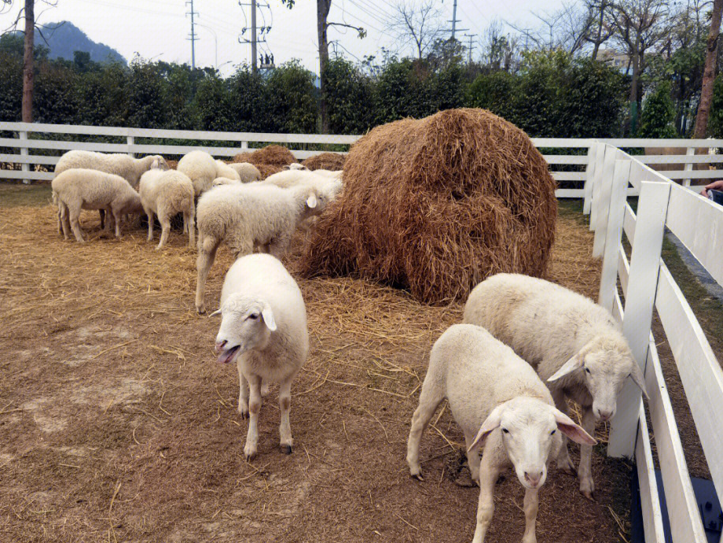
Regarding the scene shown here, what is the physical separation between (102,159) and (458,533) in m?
9.31

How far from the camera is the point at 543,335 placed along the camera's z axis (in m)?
3.58

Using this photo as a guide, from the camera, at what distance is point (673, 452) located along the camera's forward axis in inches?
91.5

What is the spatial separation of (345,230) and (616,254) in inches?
123

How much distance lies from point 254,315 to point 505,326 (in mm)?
1701

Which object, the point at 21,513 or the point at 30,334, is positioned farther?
the point at 30,334

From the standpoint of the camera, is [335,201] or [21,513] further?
[335,201]

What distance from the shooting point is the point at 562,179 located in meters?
13.2

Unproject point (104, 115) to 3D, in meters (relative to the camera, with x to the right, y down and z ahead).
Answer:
(-8.01, -4.85, 17.59)

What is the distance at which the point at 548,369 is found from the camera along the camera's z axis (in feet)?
11.5

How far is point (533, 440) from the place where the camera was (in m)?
2.35

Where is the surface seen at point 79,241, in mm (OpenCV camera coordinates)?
(-4275, -448, 8529)

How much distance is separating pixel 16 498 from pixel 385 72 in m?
16.4

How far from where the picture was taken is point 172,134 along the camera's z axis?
44.0 ft

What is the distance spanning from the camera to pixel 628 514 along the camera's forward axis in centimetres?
298

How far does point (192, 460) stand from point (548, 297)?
2.44 m

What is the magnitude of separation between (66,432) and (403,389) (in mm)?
2333

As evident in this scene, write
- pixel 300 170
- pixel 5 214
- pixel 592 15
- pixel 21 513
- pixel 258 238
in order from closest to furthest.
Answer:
1. pixel 21 513
2. pixel 258 238
3. pixel 300 170
4. pixel 5 214
5. pixel 592 15

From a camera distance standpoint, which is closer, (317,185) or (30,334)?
(30,334)

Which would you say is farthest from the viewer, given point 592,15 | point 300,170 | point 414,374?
point 592,15

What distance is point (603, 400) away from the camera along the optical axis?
9.56 ft

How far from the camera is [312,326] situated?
5523mm

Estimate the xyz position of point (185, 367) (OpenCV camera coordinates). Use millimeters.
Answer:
(-1415, 775, 4548)
